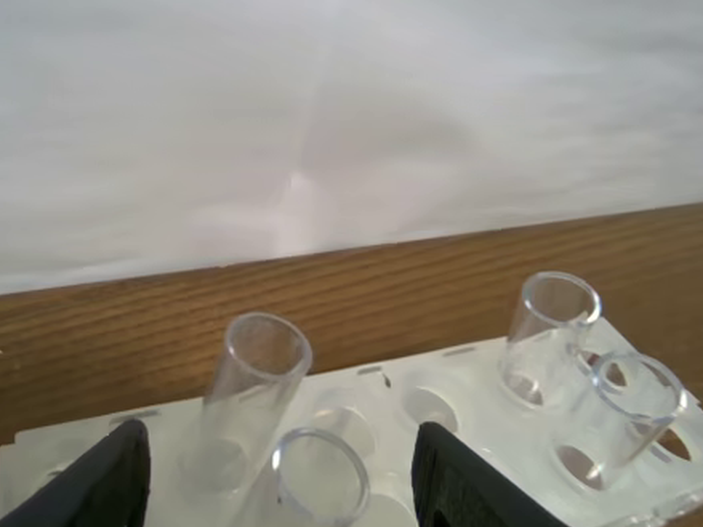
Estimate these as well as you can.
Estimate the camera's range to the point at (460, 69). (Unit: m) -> about 0.277 meters
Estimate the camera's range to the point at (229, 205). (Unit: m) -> about 0.265 meters
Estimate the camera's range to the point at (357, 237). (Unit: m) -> about 0.324 meters
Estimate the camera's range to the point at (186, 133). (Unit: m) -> about 0.230 meters
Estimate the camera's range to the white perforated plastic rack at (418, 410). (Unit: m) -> about 0.132 meters
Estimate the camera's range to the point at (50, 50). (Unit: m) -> about 0.182 meters
